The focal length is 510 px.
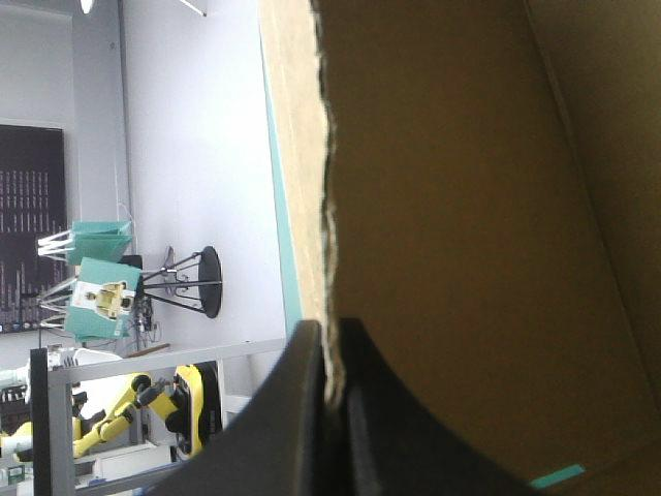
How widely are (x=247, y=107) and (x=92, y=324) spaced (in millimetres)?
1774

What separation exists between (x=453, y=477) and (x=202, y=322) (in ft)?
13.209

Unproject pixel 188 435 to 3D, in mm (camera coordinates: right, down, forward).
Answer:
(-963, 1492, 3604)

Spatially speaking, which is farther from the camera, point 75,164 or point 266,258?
point 75,164

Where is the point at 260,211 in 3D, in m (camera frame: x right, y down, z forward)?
(-0.388, -0.067, 3.025)

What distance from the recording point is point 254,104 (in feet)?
10.098

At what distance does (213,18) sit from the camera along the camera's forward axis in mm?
3567

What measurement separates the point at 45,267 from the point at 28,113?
62.82 inches

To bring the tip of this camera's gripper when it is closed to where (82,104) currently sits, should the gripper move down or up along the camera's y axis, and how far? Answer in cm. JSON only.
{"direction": "up", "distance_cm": 127.0}

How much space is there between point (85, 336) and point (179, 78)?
2135 millimetres

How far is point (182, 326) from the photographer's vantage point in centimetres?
432.3

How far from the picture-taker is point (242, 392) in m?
3.156

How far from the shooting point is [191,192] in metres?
4.044

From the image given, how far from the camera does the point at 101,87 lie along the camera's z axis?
5.553 m

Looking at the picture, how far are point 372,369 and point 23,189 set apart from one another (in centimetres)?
556.1

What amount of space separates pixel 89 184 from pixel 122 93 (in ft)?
3.682

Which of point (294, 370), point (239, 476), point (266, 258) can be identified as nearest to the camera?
point (239, 476)

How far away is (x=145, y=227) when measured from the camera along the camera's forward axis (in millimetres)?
5116

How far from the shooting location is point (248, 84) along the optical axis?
314.1 centimetres

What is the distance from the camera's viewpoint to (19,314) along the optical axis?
4.537 m

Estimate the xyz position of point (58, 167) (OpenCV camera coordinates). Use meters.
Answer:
(-2.640, -0.539, 5.084)

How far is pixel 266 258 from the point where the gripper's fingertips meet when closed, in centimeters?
286.8

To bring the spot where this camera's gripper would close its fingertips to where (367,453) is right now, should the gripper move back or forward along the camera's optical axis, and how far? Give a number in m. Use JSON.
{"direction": "back", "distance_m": 0.053}

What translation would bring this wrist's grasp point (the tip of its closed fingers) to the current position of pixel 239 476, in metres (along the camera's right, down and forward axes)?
(-0.012, -0.001, -0.058)

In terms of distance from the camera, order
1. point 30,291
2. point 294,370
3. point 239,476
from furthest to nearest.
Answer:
1. point 30,291
2. point 294,370
3. point 239,476

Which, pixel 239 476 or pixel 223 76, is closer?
pixel 239 476

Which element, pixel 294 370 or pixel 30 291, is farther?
pixel 30 291
